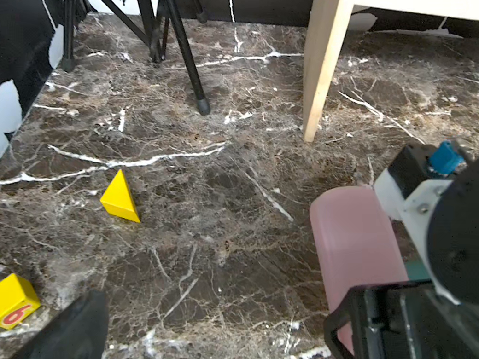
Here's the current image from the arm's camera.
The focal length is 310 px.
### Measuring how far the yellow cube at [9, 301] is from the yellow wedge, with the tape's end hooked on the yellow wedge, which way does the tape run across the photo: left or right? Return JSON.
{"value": "left"}

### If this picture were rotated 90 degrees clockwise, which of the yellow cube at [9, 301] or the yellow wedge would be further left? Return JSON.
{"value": "the yellow cube"}

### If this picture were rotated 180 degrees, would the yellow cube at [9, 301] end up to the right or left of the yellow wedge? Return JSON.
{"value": "right"}

